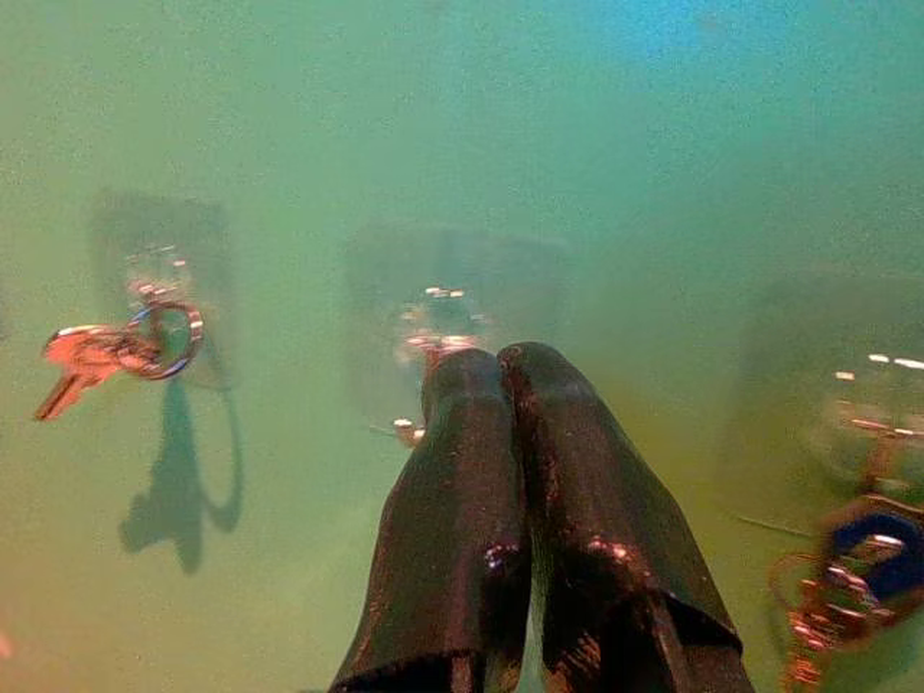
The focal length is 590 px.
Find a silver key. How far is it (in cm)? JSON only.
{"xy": [81, 350], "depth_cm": 17.4}
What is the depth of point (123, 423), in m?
0.200
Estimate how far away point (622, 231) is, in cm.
11.7
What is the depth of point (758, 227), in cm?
10.6
